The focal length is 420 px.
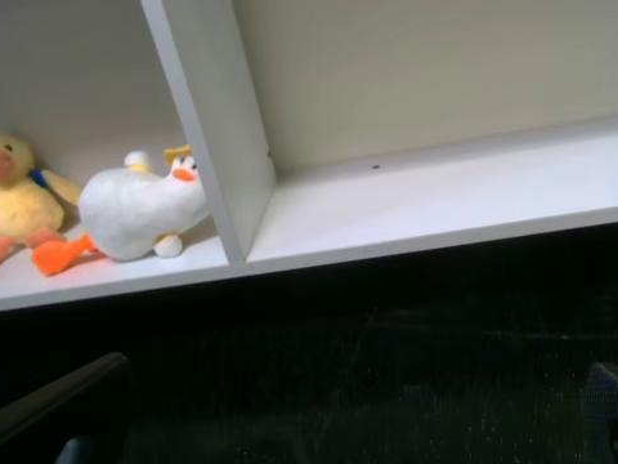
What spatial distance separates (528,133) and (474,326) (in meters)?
0.242

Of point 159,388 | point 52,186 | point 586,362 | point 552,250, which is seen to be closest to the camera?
point 586,362

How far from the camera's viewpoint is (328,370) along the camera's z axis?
0.330m

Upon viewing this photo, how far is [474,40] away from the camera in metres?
0.419

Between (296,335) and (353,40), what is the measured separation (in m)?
0.295

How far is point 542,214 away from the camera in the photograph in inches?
11.43

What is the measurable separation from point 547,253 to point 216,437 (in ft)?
1.095

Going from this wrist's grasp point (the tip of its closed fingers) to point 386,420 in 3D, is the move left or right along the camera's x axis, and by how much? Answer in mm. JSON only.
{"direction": "right", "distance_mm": 46}

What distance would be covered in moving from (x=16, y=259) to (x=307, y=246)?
0.993 ft

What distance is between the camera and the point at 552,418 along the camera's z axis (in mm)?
251

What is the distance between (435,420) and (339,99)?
327 mm

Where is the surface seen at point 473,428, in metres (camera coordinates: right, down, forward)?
(0.104, 0.124, 0.258)

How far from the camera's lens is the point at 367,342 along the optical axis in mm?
347

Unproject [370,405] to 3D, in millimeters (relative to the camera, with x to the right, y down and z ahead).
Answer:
(43, 122, 292)

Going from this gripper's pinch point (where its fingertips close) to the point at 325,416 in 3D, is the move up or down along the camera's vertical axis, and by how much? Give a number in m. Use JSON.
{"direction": "down", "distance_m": 0.094}

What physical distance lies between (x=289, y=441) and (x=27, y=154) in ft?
1.280

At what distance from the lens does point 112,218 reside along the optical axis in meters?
0.340

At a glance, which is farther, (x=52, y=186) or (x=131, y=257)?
(x=52, y=186)

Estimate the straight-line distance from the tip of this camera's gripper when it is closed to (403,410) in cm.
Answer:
21.3

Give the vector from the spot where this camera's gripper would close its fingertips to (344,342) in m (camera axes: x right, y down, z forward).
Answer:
(0.024, 0.057, 0.256)

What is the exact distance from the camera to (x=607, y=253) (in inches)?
14.63

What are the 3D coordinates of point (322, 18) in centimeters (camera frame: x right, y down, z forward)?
(1.4, -21.1, 41.8)

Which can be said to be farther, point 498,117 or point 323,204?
point 498,117

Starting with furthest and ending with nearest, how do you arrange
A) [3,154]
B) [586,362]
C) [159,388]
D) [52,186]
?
[52,186], [3,154], [159,388], [586,362]

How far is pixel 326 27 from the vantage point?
42.1 centimetres

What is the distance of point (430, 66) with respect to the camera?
433mm

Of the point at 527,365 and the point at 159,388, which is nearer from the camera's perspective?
the point at 527,365
